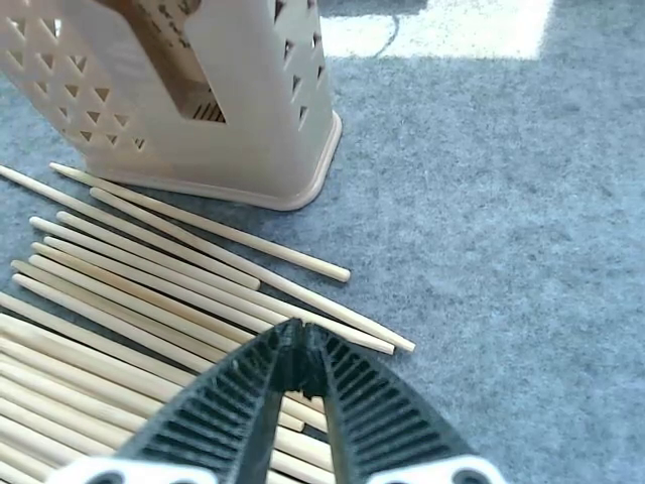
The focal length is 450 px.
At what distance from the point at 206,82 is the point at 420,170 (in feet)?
0.368

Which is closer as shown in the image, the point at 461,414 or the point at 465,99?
the point at 461,414

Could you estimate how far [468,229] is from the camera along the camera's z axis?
0.212m

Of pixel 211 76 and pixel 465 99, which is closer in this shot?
pixel 211 76

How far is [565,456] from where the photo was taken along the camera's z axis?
16.1cm

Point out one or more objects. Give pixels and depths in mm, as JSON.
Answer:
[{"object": "chopsticks", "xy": [120, 292], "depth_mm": 213}, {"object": "basket", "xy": [251, 132], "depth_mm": 190}]

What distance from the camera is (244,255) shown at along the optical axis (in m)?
0.219

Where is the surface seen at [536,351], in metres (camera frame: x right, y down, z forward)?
(0.080, 0.043, 0.180)

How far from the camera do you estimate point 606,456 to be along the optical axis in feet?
0.521

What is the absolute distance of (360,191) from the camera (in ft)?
0.758

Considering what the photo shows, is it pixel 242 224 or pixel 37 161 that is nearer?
pixel 242 224

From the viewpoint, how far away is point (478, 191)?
0.730ft

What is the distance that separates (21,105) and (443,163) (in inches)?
10.81

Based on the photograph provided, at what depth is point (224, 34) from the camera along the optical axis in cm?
15.0

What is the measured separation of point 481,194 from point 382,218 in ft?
0.162

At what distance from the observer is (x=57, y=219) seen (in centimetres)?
24.4

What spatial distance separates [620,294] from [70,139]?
25.9 centimetres

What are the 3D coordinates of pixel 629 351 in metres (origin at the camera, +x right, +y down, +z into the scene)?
(0.114, 0.042, 0.176)
